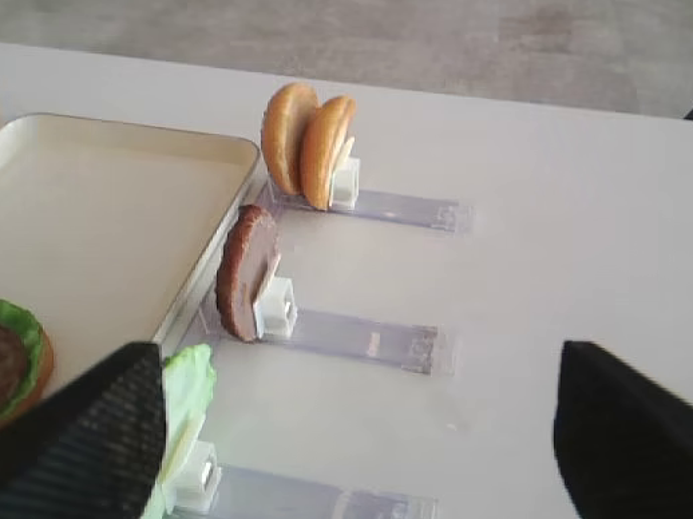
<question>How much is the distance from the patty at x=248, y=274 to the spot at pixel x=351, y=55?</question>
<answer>A straight line from the patty at x=248, y=274 to the spot at pixel x=351, y=55 would be 2.316m long.</answer>
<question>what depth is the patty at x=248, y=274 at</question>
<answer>Measured from the camera, the patty at x=248, y=274 is 0.413m away.</answer>
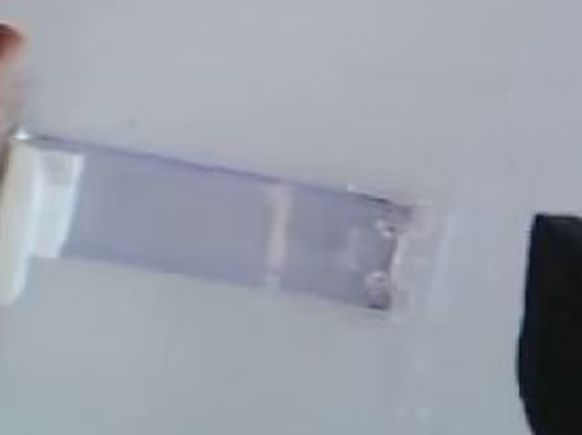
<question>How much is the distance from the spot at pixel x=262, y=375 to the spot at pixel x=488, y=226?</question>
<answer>A straight line from the spot at pixel x=262, y=375 to the spot at pixel x=488, y=226 would be 0.084m long.</answer>
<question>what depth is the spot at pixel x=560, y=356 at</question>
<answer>Measured from the camera, the spot at pixel x=560, y=356 is 0.117m away.</answer>
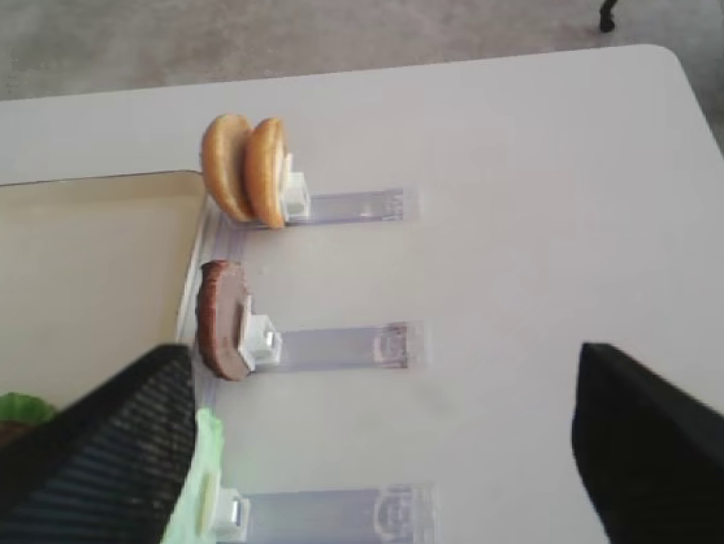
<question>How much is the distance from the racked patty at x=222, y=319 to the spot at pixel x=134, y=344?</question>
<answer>A straight line from the racked patty at x=222, y=319 to the spot at pixel x=134, y=344 would be 0.132m long.</answer>
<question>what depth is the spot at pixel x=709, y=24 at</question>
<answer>Measured from the camera, the spot at pixel x=709, y=24 is 1.968m away.</answer>
